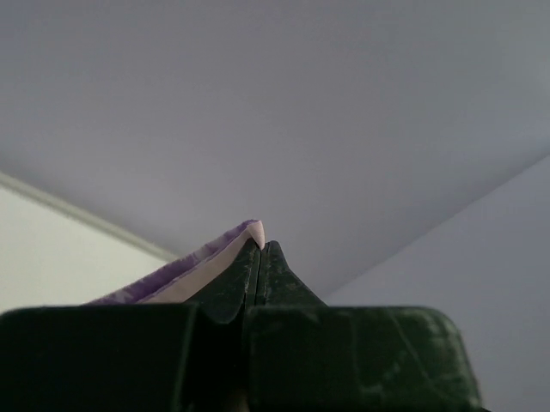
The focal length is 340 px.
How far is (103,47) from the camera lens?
44.1cm

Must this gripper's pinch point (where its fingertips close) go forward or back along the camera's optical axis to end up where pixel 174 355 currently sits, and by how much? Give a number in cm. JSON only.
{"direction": "back", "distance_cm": 11.4}

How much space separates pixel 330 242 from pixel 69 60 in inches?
25.71

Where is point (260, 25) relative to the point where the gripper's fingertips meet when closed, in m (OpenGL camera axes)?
(-0.017, 0.277, -0.319)

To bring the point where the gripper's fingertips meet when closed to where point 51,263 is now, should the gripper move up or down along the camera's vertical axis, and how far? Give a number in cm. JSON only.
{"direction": "down", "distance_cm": 6.0}

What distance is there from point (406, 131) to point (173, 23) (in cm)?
47.2

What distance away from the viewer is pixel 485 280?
0.805 metres

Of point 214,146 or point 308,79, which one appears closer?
point 308,79

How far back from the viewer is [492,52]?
58.9cm

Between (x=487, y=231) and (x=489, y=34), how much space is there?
48.8 cm

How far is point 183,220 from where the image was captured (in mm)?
684

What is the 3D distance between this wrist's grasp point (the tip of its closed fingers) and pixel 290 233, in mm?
651

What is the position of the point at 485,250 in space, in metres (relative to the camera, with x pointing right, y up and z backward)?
(0.521, -0.099, -0.836)

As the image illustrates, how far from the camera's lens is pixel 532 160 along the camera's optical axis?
0.845m

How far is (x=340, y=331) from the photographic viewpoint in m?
0.033

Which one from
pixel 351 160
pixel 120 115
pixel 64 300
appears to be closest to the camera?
pixel 64 300

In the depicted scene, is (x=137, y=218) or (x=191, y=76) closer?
(x=191, y=76)

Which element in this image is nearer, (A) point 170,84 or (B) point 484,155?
(A) point 170,84

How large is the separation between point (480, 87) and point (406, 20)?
9.36 inches

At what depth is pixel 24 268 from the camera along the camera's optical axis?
1.464 ft

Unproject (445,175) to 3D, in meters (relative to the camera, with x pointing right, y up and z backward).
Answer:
(0.404, 0.085, -0.802)

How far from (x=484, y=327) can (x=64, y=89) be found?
93.6cm

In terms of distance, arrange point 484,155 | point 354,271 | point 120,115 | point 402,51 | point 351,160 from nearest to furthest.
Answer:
point 120,115 → point 402,51 → point 351,160 → point 484,155 → point 354,271

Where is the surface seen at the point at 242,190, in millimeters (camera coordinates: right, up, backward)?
(-69, 40, -675)

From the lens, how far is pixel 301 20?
1.562 ft

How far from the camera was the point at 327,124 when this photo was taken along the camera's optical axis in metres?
0.617

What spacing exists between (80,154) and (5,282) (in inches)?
8.55
